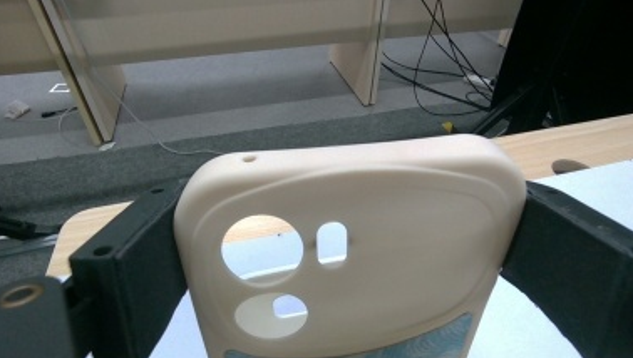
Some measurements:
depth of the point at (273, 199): 7.7 centimetres
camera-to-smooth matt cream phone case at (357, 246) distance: 8.4 centimetres
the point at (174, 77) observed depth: 200.7 centimetres
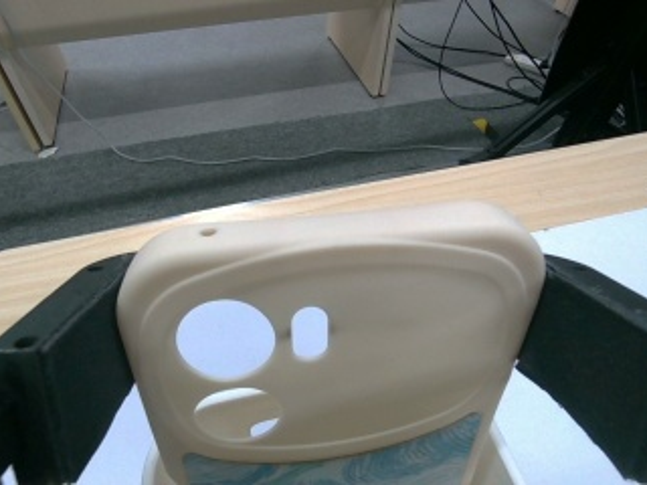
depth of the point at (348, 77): 177.7 centimetres
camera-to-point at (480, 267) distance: 8.2 centimetres
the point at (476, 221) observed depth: 8.2 centimetres
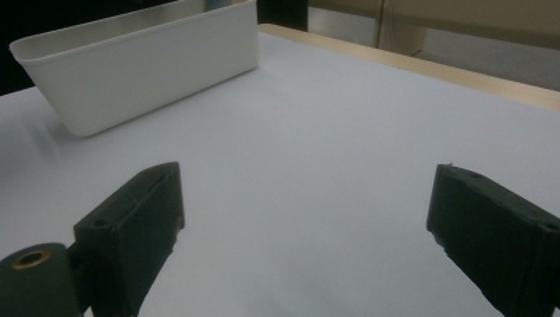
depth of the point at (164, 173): 8.6 centimetres
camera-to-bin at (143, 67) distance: 33.3 centimetres
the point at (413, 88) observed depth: 37.3 centimetres
